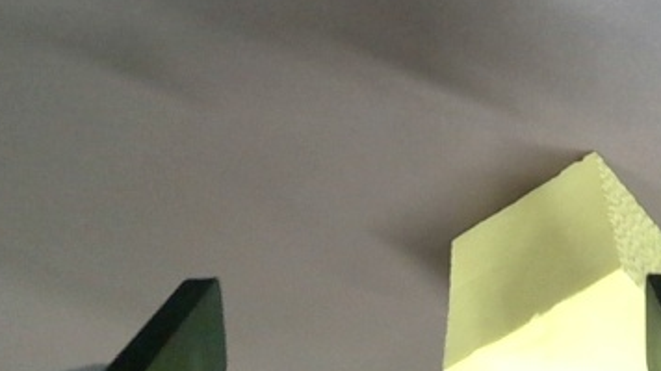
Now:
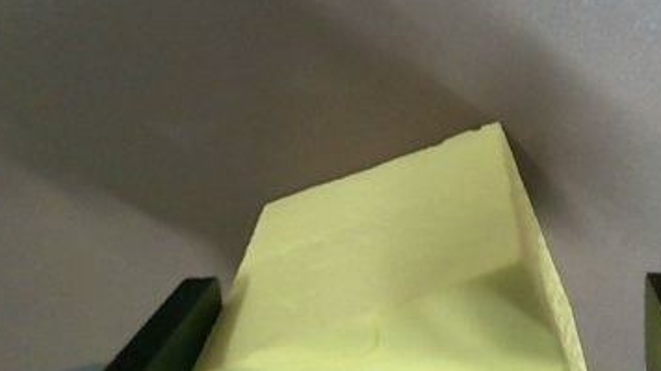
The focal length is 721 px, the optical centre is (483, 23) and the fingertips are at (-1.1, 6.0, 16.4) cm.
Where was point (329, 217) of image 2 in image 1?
[500, 244]
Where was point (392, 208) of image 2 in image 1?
[535, 234]
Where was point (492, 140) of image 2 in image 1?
[592, 168]
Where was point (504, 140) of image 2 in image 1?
[602, 165]
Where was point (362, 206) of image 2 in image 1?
[517, 234]
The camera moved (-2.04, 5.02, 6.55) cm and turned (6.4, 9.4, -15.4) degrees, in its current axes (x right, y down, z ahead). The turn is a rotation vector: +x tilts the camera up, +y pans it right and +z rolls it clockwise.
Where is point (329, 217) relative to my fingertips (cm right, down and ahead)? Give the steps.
Same point in image 1: (500, 244)
Lens distortion: small
Without the rotation = (500, 244) rotated by (-6.4, -9.4, 15.4) degrees = (306, 319)
Disparity in y = 319 - 217 = 102 px
Pixels from centre = 319 - 23 = 296 px
Depth = (focal length * move down - pixels from centre * move ahead) / disparity = (721 * 5.02 - 296 * 6.55) / 102 = (3619.42 - 1938.8) / 102 = 1680.62 / 102 = 16.5 cm
Right of the camera = (x - centre x) * depth / focal length = (329 - 483) * 16.5 / 721 = -3.5 cm
Down from the camera = (y - centre y) * depth / focal length = (217 - 23) * 16.5 / 721 = 4.4 cm
From the fingertips = (right, down, depth) - fingertips = (-3.5, 4.4, 16.5) - (-1.1, 6.0, 16.4) = (-2.4, -1.6, 0.1) cm
Is that point where the fingertips would close? maybe
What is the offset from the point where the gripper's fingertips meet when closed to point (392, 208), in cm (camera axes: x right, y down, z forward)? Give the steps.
Same point in image 1: (535, 234)
Lens distortion: small
Without the rotation = (535, 234) rotated by (-6.4, -9.4, 15.4) degrees = (345, 317)
Disparity in y = 317 - 208 = 109 px
Pixels from centre = 317 - 23 = 294 px
Depth = (focal length * move down - pixels from centre * move ahead) / disparity = (721 * 5.02 - 294 * 6.55) / 109 = (3619.42 - 1925.7) / 109 = 1693.72 / 109 = 15.5 cm
Right of the camera = (x - centre x) * depth / focal length = (392 - 483) * 15.5 / 721 = -2.0 cm
Down from the camera = (y - centre y) * depth / focal length = (208 - 23) * 15.5 / 721 = 4.0 cm
From the fingertips = (right, down, depth) - fingertips = (-2.0, 4.0, 15.5) - (-1.1, 6.0, 16.4) = (-0.9, -2.0, -0.9) cm
Is that point where the fingertips would close? no
